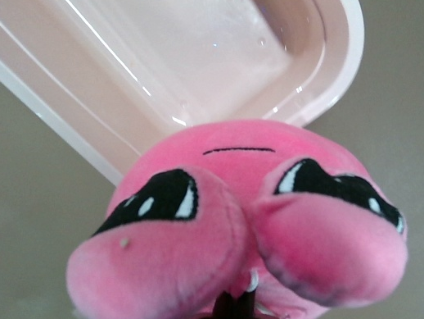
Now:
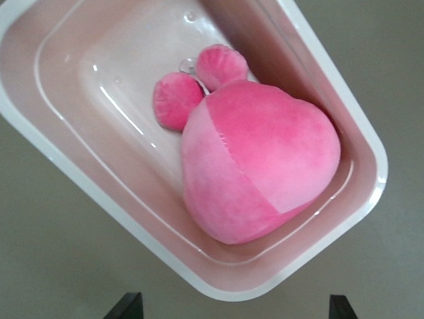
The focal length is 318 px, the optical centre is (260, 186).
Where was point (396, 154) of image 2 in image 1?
[390, 63]
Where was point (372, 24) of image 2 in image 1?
out of view
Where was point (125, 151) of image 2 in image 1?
[49, 27]
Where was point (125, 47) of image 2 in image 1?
out of view
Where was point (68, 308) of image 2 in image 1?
[4, 222]
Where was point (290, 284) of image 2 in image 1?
hidden
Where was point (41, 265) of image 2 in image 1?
out of view
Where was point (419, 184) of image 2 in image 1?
[416, 104]
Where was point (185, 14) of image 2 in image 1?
out of view
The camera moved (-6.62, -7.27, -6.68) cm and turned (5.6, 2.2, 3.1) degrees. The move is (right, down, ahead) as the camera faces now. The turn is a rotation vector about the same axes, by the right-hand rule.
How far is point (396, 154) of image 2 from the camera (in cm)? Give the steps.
Match in image 1: (390, 63)
Lens distortion: small
Without the rotation = (390, 63) rotated by (-5.6, -2.2, -3.1) degrees = (366, 93)
Disparity in y = 93 − 154 = -61 px
Pixels from centre = 93 − 186 = -93 px
Depth = (focal length × move down − pixels from centre × move ahead) ÷ disparity = (318 × (-7.27) − (-93) × (-6.68)) ÷ (-61) = (-2311.86 − 621.24) ÷ (-61) = -2933.1 ÷ (-61) = 48.1 cm
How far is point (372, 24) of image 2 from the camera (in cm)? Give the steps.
Match in image 1: out of view, so can't triangulate
Estimated depth ≈ 41.1 cm
